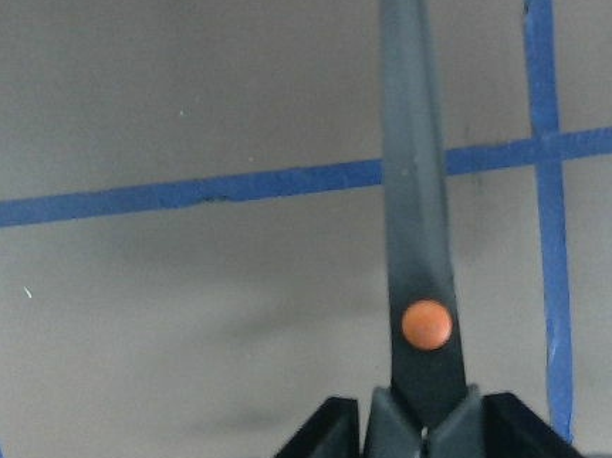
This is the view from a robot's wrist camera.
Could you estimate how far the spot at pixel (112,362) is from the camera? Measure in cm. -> 27.5 centimeters
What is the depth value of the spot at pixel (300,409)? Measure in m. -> 0.271 meters
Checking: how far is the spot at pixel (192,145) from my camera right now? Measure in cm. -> 25.7 centimeters
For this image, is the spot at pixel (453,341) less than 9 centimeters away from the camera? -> No
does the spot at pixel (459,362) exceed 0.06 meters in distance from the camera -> Yes
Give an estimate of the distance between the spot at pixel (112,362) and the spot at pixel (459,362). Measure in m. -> 0.178 meters
